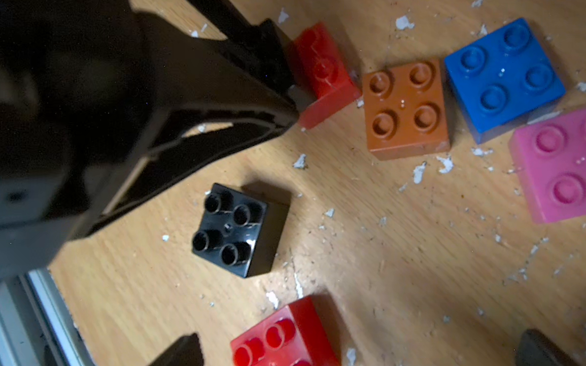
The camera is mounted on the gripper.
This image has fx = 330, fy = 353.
<question>Tell me how far it is between the black brick at column 237, row 231 and the blue brick at column 503, row 77.</question>
<answer>~12.1 cm.</answer>
<question>what is distance of the point at column 430, row 345 to the camera</question>
<answer>~12.6 cm.</answer>
<question>Of the blue brick at column 503, row 77 and the black brick at column 237, row 231, which sits deeper in the scene?</question>
<answer>The black brick.</answer>
<question>Please determine how far apart the loose red brick at column 283, row 360 and the orange brick at column 404, row 104 are.</question>
<answer>~10.4 cm.</answer>
<question>How far from the camera would you say the point at column 551, row 336 is?</question>
<answer>~10.6 cm.</answer>
<question>For this image, determine the depth of the point at column 350, row 158.</question>
<answer>~15.1 cm.</answer>
<question>The point at column 510, row 222 from the point at column 482, row 305, distance?</question>
<answer>~3.1 cm.</answer>
<question>What's the distance to the orange brick at column 404, row 104 from the camera position?</question>
<answer>~12.2 cm.</answer>
